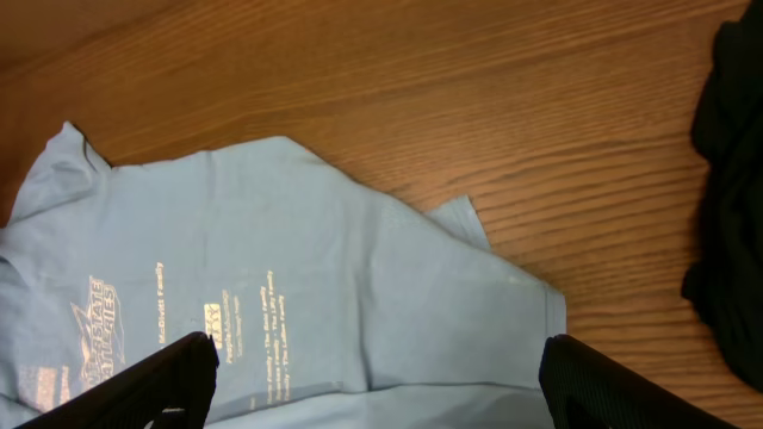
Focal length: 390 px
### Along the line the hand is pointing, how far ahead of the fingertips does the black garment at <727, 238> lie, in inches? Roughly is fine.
It's 5 in.

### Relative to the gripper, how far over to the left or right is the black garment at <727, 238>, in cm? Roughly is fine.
About 21 cm right, I think.

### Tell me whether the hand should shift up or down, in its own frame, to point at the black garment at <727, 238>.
The gripper should go down.

